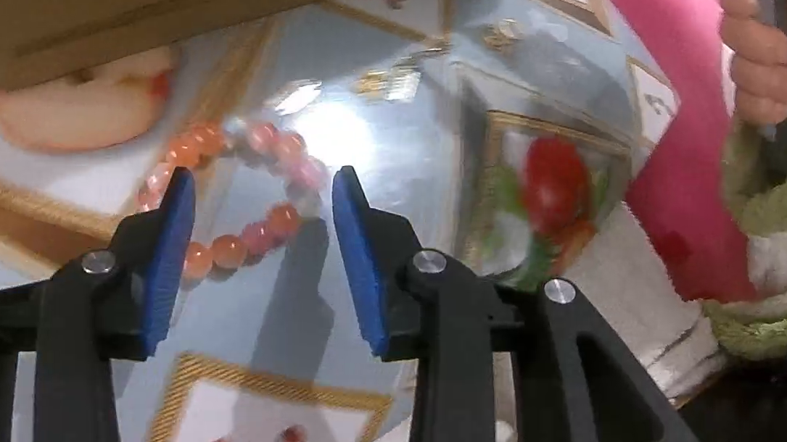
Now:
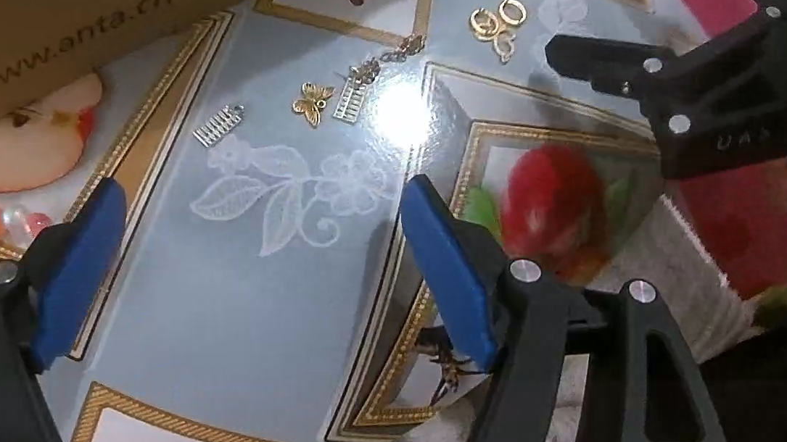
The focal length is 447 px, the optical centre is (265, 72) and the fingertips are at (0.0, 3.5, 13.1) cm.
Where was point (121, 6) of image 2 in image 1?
out of view
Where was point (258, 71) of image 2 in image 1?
[321, 55]
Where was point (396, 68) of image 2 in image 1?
[431, 63]
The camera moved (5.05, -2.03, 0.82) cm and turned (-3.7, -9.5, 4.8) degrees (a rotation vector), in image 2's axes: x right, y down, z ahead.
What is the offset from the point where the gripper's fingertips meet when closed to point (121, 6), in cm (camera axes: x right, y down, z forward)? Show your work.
In image 1: out of view, so can't triangulate
Depth: about 13.8 cm
Right of the camera: about -4.6 cm
Down from the camera: about -2.2 cm
Offset = (right, down, depth) - fingertips = (-4.6, -2.2, 13.8) - (0.0, 3.5, 13.1) = (-4.6, -5.7, 0.7) cm
Between the fingers? no
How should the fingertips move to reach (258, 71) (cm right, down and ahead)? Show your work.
In image 1: (321, 55)
Lens distortion: small
Without the rotation = (321, 55) rotated by (3.7, 9.5, -4.8) degrees = (396, 17)
Disparity in x = 396 - 258 = 138 px
Pixels from centre = 396 - 265 = 131 px
Depth = (focal length * move right - pixels from centre * move ahead) / disparity = (447 * 5.05 - 131 * 0.82) / 138 = (2257.35 - 107.42) / 138 = 2149.93 / 138 = 15.6 cm
Right of the camera = (x - centre x) * depth / focal length = (258 - 265) * 15.6 / 447 = -0.2 cm
Down from the camera = (y - centre y) * depth / focal length = (71 - 72) * 15.6 / 447 = 0.0 cm
Offset = (right, down, depth) - fingertips = (-0.2, 0.0, 15.6) - (0.0, 3.5, 13.1) = (-0.2, -3.5, 2.5) cm
Between the fingers? no
